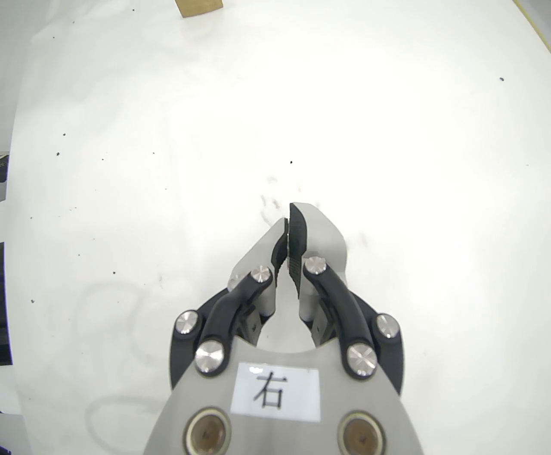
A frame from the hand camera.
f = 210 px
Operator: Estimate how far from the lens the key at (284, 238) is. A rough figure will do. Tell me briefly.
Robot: The distance from the camera to the key at (284, 238) is 0.11 metres.
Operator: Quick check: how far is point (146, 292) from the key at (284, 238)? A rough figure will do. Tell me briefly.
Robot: The segment joining point (146, 292) and the key at (284, 238) has a length of 0.11 metres.
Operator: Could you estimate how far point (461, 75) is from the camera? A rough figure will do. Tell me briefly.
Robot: The depth of point (461, 75) is 0.16 metres.
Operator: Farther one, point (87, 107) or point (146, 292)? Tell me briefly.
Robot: Of the pair point (87, 107) and point (146, 292), the one farther out is point (87, 107).
